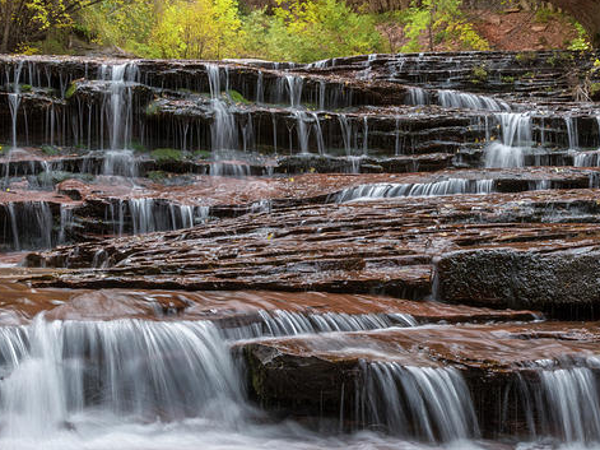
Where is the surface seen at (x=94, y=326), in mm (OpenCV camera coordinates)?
(-1625, 822, 5169)

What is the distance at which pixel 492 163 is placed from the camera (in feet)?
41.0

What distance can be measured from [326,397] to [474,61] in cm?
1680

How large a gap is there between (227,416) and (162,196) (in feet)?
22.8

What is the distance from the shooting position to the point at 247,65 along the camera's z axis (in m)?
16.9

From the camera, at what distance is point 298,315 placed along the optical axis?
5559 millimetres

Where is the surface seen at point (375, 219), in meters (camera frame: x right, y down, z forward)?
(0.99, -0.06, 8.13)

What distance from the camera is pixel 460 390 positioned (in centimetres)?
448

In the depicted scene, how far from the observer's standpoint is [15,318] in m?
5.26

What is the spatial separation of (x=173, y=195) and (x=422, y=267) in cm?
603

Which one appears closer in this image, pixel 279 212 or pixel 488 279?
pixel 488 279

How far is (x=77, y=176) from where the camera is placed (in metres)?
12.3

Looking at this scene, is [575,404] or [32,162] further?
[32,162]

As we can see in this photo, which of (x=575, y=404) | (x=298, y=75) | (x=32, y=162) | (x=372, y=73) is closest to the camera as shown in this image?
(x=575, y=404)

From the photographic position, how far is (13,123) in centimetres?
1338

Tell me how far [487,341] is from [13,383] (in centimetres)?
362

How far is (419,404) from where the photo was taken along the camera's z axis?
4453 mm

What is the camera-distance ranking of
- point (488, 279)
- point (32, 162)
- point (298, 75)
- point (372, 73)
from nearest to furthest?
point (488, 279) → point (32, 162) → point (298, 75) → point (372, 73)

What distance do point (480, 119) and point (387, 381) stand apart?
33.2 feet

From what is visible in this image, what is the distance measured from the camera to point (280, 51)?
2722 cm

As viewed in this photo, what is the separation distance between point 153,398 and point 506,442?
8.87 feet

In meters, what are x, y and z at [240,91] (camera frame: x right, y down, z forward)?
(-1.37, -3.13, 15.18)

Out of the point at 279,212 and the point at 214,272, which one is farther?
the point at 279,212
